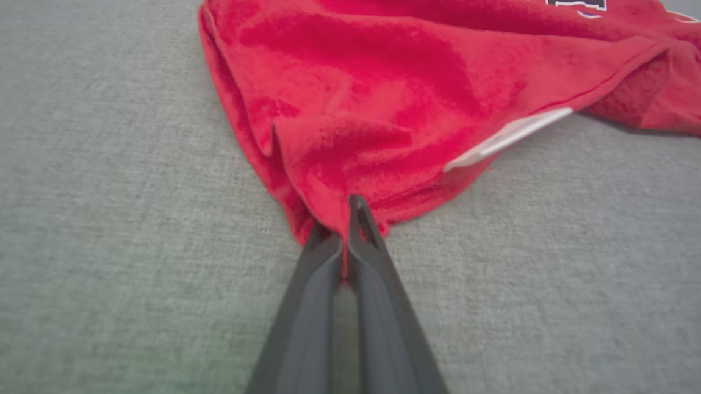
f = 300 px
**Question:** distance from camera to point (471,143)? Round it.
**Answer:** 5 inches.

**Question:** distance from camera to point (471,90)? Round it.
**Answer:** 5 inches.

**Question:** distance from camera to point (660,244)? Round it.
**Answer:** 4 inches.

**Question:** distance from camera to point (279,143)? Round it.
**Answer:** 4 inches.

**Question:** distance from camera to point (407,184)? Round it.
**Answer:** 4 inches.

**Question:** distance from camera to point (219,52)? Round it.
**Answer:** 5 inches.

